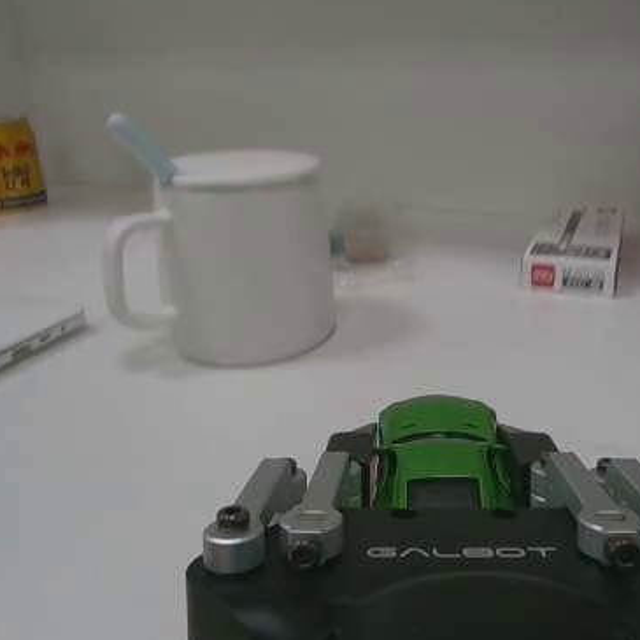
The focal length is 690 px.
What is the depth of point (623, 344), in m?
0.36
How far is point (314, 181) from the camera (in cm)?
35.1
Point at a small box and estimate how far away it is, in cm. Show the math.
Location: (570, 258)
Endpoints: (531, 244), (618, 253)
Size in the image = sqrt((618 - 531)^2 + (253 - 244)^2) = 87 px
Physical size: about 5.6 cm
Distance from the camera = focal length * physical size / size in the image = 690 * 5.6 / 87 = 44.4 cm
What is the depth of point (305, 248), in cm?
35.1
